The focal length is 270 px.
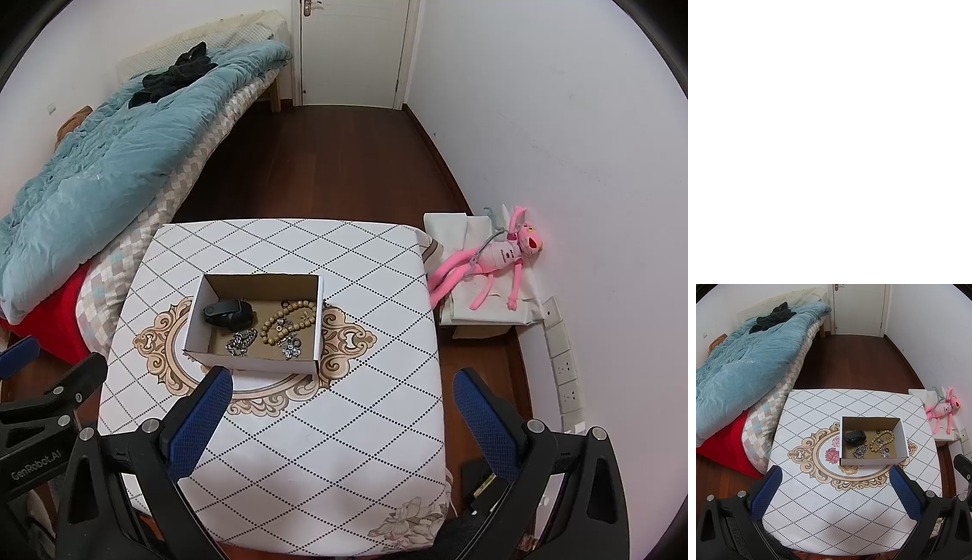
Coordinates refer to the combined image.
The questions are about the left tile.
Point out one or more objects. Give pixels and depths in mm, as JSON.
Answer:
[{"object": "watch", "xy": [227, 314], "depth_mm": 343}, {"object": "pink plush toy", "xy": [494, 259], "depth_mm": 731}]

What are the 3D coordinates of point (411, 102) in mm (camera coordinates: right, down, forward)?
(557, -1526, 1677)

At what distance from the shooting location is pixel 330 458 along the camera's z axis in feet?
0.976

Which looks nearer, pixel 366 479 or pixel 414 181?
pixel 366 479

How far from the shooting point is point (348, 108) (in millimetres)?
1821

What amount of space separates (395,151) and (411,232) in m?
1.249

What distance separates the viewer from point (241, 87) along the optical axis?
3.068 ft

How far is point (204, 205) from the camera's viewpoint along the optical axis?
1.149 meters

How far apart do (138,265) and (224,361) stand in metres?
0.367

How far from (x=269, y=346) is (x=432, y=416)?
254 millimetres

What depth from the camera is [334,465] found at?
0.293 metres

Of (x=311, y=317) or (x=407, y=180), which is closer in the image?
(x=311, y=317)

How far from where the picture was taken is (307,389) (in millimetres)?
345

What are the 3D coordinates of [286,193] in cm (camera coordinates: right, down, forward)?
(-27.0, -47.9, 120.4)

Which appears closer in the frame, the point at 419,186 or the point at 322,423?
the point at 322,423

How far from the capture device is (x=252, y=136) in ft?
4.991

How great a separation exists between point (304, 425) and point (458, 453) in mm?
629

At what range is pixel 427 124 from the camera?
58.05 inches
